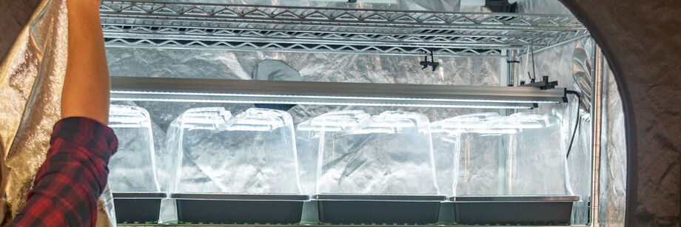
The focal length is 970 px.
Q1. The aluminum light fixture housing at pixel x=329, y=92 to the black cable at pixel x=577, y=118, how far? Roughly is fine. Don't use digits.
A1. Sixty-two centimetres

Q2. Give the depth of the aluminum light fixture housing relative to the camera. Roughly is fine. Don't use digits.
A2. Two hundred one centimetres

